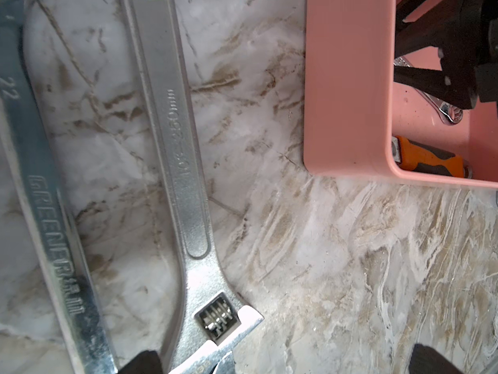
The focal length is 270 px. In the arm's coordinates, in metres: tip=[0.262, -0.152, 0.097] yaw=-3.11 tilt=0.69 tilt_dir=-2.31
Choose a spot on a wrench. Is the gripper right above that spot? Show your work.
Wrench: at (217, 319)
Spot straight below the gripper: (224, 300)
Offset right in the image ≈ -0.004 m
Offset up in the image ≈ -0.009 m
Image right, in the arm's axes = (cos(yaw), sin(yaw)) = (cos(-3.11), sin(-3.11)) = (-1.000, -0.032)
Image up, in the arm's axes = (-sin(yaw), cos(yaw)) = (0.032, -1.000)
Move = offset right · image right + offset up · image up = -0.004 · (-1.000, -0.032) + (-0.009) · (0.032, -1.000) = (0.004, 0.009) m
New position = tip + move = (0.262, -0.152) + (0.004, 0.009) = (0.266, -0.143) m
Length of the move = √(0.004² + 0.009²) = 0.010 m
Lined up (within 0.02 m)? 0.010 < 0.02, so yes
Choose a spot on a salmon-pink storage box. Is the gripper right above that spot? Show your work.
Salmon-pink storage box: at (361, 109)
Spot straight below the gripper: (224, 300)
Offset right in the image ≈ 0.054 m
Offset up in the image ≈ 0.098 m
Image right, in the arm's axes = (cos(yaw), sin(yaw)) = (cos(-3.11), sin(-3.11)) = (-1.000, -0.032)
Image up, in the arm's axes = (-sin(yaw), cos(yaw)) = (0.032, -1.000)
Move = offset right · image right + offset up · image up = 0.054 · (-1.000, -0.032) + 0.098 · (0.032, -1.000) = (-0.051, -0.100) m
New position = tip + move = (0.262, -0.152) + (-0.051, -0.100) = (0.211, -0.252) m
Length of the move = √((-0.051)² + (-0.100)²) = 0.112 m
Lined up (within 0.02 m)? 0.112 ≥ 0.02, so no
